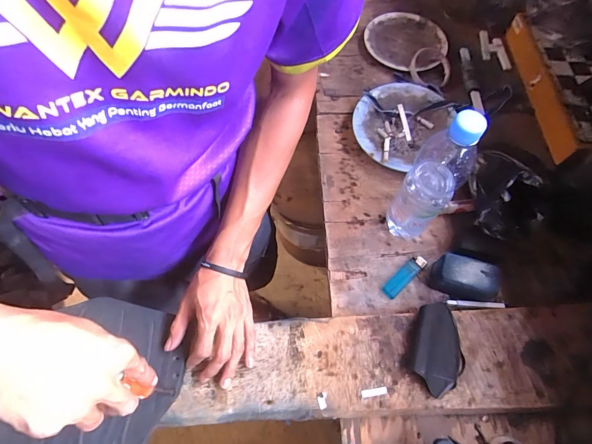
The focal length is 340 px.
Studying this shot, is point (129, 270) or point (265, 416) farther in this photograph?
point (129, 270)

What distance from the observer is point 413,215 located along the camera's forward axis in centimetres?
46.5

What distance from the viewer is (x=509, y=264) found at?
20.36 inches

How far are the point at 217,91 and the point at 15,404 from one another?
27.3 cm

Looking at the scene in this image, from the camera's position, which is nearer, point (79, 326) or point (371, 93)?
point (79, 326)

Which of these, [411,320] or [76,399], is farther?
[411,320]

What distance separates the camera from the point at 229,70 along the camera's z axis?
282 mm

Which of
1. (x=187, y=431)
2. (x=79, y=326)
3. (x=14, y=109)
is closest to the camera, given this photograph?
(x=14, y=109)

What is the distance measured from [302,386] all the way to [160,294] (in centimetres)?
29.8

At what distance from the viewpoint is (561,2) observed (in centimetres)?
61.4

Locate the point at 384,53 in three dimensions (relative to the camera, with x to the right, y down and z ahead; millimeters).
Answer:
(187, -350, 707)

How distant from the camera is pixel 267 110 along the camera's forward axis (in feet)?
1.406

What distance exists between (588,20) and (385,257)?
2.156 ft

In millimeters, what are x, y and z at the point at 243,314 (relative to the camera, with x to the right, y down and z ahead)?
(-69, 123, 444)

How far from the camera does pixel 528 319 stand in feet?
1.484

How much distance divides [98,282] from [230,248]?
0.254m

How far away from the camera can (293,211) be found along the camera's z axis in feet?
3.467

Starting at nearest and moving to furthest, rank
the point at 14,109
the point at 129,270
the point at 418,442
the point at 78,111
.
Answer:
1. the point at 14,109
2. the point at 78,111
3. the point at 418,442
4. the point at 129,270

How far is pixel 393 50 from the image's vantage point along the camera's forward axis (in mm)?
711

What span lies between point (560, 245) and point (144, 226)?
607 mm

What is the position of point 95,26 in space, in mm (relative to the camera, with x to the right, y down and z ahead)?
(-115, -113, 206)

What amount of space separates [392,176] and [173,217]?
1.211 ft

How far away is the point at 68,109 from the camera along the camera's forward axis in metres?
0.235
